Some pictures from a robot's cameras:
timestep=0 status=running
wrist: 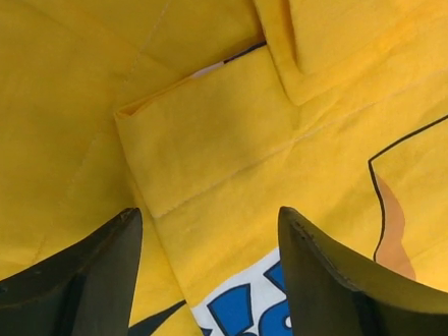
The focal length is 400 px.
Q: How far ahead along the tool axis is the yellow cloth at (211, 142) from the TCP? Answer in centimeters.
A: 2.5 centimeters
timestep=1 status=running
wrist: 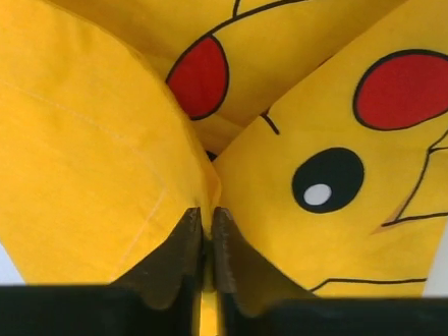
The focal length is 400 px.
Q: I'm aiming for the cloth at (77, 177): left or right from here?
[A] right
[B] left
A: B
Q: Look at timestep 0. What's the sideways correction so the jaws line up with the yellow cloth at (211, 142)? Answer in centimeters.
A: 0.1 centimeters to the right
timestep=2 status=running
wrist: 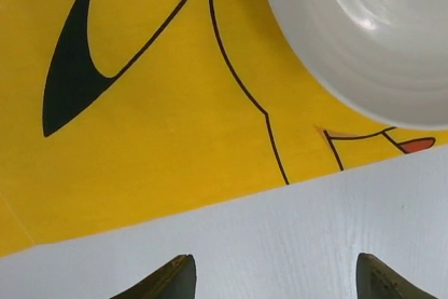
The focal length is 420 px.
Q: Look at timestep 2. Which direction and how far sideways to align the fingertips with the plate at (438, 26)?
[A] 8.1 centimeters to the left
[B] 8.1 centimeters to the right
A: B
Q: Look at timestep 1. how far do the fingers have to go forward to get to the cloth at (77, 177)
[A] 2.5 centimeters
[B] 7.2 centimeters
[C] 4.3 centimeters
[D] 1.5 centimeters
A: C
